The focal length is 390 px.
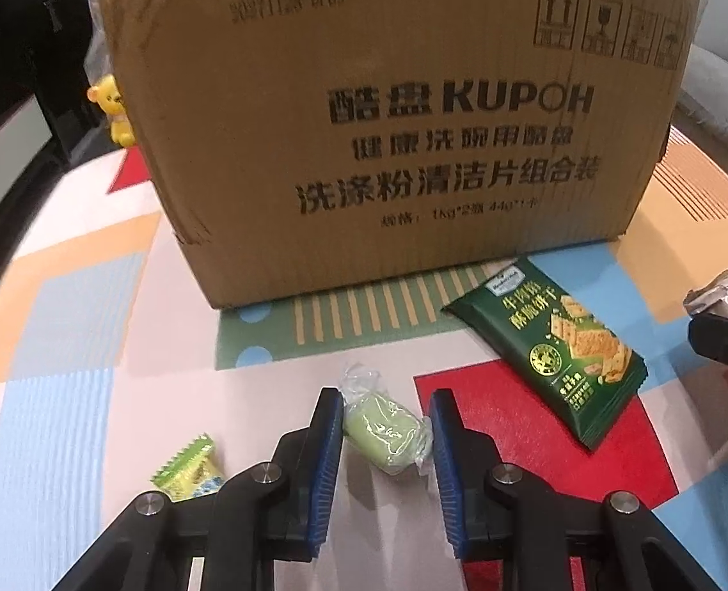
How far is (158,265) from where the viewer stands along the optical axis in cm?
21.3

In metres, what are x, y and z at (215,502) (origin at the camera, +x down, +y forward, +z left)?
(0.040, 0.066, 0.030)

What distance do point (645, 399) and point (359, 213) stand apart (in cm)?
14.7

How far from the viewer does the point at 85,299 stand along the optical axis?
0.202 m

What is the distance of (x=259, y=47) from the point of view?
0.095 metres

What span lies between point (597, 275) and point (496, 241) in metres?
0.063

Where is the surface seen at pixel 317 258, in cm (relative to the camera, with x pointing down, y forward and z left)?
(-1.6, 16.4, 1.9)

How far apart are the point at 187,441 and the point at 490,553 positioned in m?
0.129

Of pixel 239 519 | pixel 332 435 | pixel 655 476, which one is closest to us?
pixel 239 519

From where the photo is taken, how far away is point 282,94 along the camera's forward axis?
0.355 ft

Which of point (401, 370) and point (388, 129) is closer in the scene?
point (388, 129)

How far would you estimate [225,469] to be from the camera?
137 mm

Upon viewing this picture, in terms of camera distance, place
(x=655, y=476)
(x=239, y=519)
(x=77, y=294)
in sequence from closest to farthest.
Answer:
(x=239, y=519) → (x=655, y=476) → (x=77, y=294)

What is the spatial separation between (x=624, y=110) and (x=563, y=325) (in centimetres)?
9.9

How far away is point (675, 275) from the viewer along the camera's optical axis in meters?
0.179

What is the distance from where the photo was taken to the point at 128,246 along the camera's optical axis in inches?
9.01

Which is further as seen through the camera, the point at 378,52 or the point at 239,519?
the point at 378,52

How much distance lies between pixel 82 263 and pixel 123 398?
5.05 inches

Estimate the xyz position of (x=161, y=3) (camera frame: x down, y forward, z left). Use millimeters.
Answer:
(-82, 77, 58)

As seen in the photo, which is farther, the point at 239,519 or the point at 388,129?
the point at 388,129

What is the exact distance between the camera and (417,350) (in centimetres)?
16.5

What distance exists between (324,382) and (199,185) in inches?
3.58

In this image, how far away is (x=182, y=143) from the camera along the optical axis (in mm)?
112
